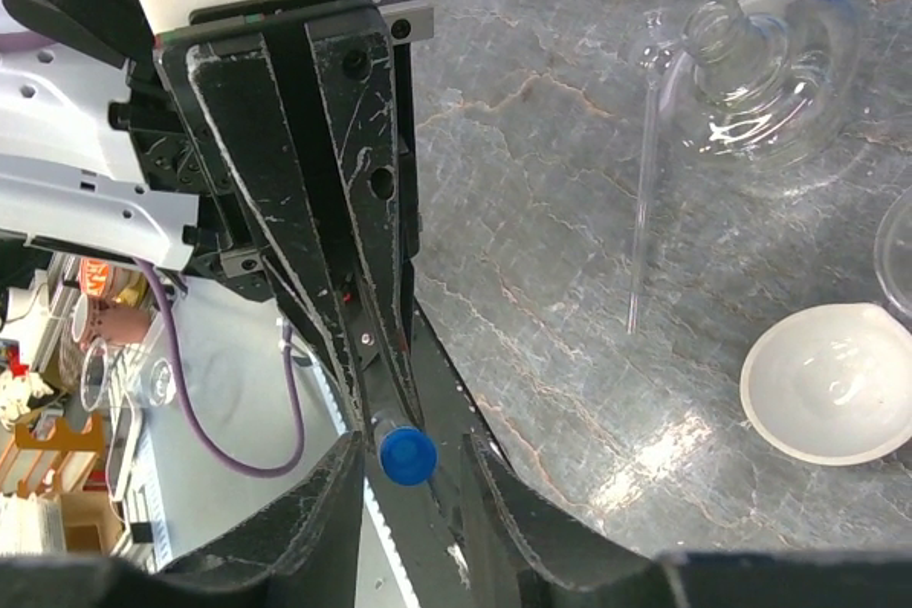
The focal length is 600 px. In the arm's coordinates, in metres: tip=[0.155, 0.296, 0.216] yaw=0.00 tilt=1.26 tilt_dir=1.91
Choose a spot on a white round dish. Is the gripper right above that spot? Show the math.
White round dish: pixel (825, 385)
Going straight down, the gripper lands at: (412, 446)
Gap right in the picture ≈ 0.055 m
Gap up in the picture ≈ 0.034 m
Picture right, in the arm's axes = (cos(yaw), sin(yaw)) = (cos(0.00), sin(0.00)) = (1.000, 0.000)
Picture up, in the arm's axes = (-sin(yaw), cos(yaw)) = (0.000, 1.000)
Move = gap right × picture right + gap up × picture up = 0.055 × (1.000, 0.000) + 0.034 × (0.000, 1.000) = (0.055, 0.034) m
Goal = tip + move = (0.155, 0.296) + (0.055, 0.034) = (0.210, 0.330) m
Length of the move = √(0.055² + 0.034²) = 0.065 m
Lined up (within 0.02 m)? 0.065 ≥ 0.02, so no
